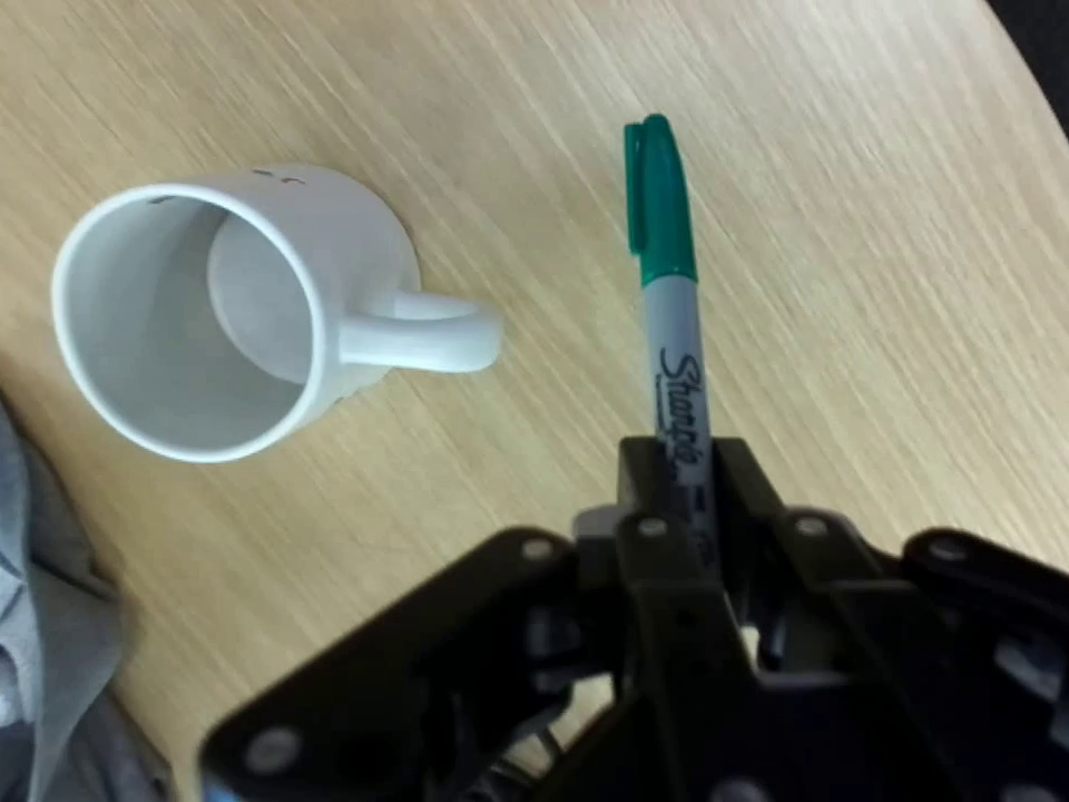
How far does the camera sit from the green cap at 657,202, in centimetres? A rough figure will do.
19 cm
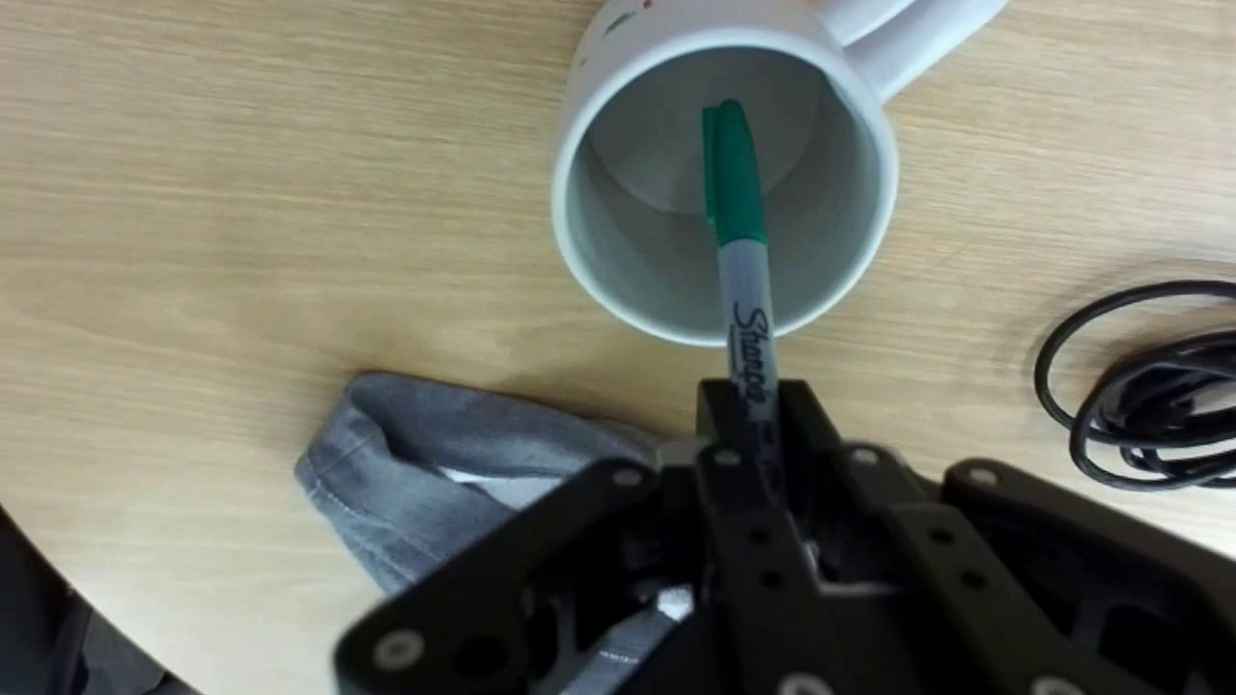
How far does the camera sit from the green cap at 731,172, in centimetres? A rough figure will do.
19 cm
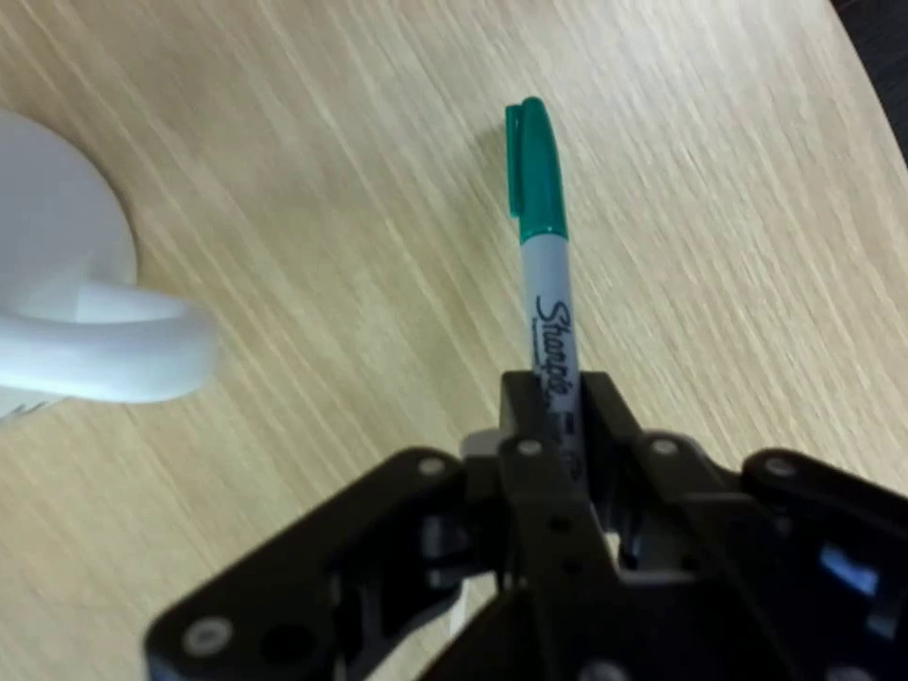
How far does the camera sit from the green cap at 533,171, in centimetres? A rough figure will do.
19 cm
